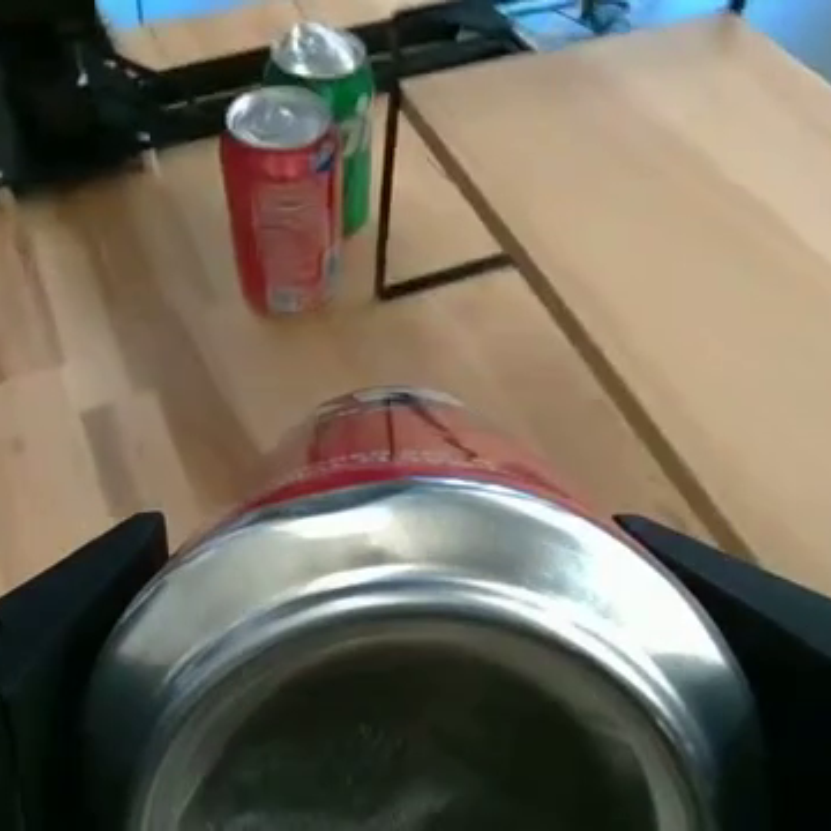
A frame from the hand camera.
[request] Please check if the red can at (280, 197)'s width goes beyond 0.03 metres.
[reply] Yes.
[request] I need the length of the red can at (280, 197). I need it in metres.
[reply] 0.127 metres.
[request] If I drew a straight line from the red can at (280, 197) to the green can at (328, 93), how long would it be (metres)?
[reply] 0.070 metres.
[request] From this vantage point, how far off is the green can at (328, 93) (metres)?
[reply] 0.410 metres.
